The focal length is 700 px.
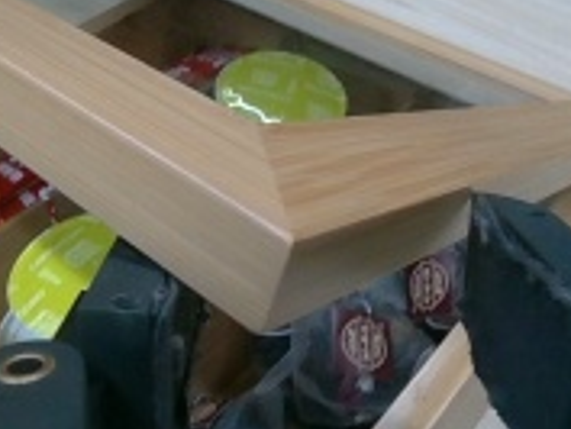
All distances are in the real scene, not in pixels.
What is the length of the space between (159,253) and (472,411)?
0.18 metres

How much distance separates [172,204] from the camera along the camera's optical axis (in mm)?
77

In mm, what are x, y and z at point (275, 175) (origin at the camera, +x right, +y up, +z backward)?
(-1, 5, -82)

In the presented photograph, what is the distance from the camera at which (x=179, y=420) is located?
80 millimetres

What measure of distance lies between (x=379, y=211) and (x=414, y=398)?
120 millimetres

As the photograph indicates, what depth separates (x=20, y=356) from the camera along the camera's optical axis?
2.61 inches

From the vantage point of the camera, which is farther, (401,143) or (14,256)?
(14,256)

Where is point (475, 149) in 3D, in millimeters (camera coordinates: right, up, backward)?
(34, 12, -127)

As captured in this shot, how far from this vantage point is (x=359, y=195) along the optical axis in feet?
0.28

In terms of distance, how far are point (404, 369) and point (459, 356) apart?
19 mm

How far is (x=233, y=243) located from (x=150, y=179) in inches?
0.49

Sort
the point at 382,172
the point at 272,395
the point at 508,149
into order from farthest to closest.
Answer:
the point at 272,395 > the point at 508,149 > the point at 382,172

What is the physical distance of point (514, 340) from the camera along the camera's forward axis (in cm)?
8.2

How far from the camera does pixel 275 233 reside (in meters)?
0.07

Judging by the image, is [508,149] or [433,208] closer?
[433,208]

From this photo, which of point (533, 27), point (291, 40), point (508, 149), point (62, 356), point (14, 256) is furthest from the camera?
point (533, 27)

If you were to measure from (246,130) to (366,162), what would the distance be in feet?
0.06

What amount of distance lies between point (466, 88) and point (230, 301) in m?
0.22

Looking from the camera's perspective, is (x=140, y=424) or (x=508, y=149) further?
(x=508, y=149)

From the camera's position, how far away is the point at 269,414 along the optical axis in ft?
0.73

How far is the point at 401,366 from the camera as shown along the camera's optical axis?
0.689 ft

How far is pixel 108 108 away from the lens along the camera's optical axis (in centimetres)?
8.4

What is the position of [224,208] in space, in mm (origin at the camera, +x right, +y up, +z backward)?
(-6, 1, -73)
